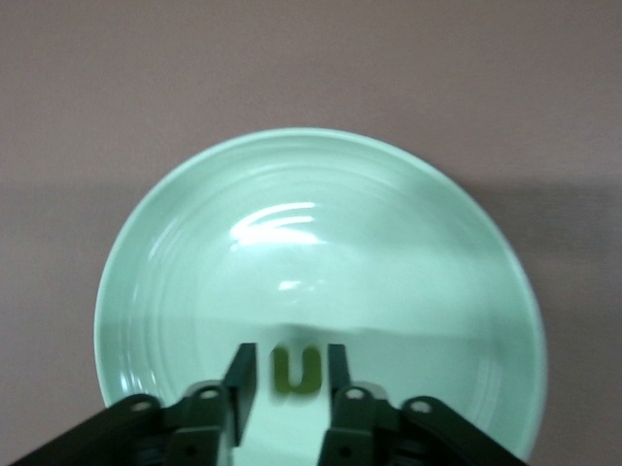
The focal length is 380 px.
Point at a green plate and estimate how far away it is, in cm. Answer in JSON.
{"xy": [175, 252], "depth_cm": 18.6}
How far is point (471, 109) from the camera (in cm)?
16.8
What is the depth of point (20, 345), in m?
0.22
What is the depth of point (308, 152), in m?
0.16
